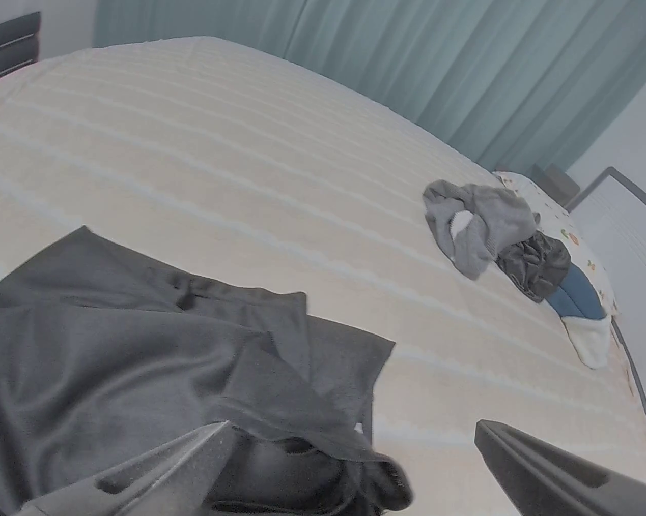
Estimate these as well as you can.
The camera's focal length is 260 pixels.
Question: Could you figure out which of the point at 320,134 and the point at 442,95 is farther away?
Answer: The point at 442,95.

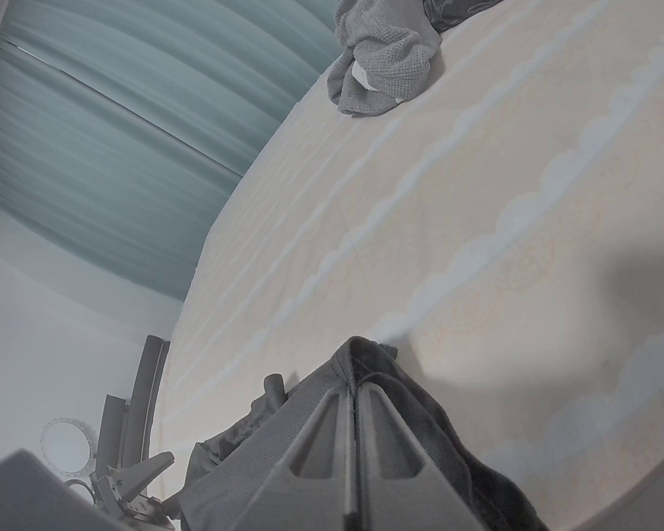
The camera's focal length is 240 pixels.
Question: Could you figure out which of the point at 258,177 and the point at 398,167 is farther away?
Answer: The point at 258,177.

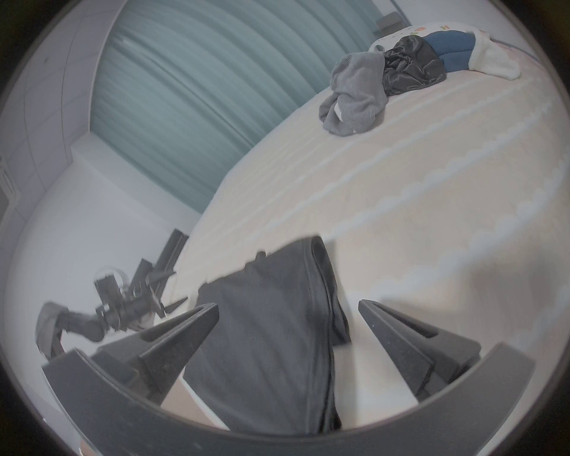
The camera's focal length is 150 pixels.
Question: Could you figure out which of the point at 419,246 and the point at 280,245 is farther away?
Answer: The point at 280,245.

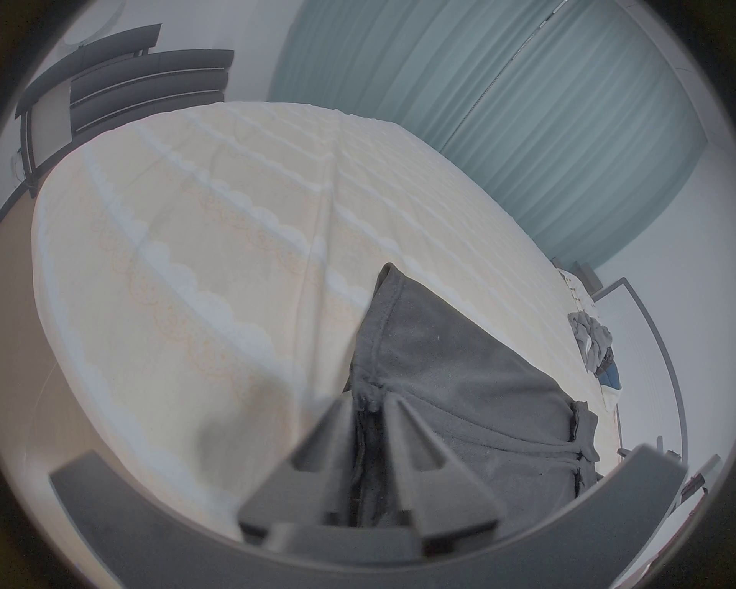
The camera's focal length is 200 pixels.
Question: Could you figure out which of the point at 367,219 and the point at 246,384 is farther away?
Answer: The point at 367,219.

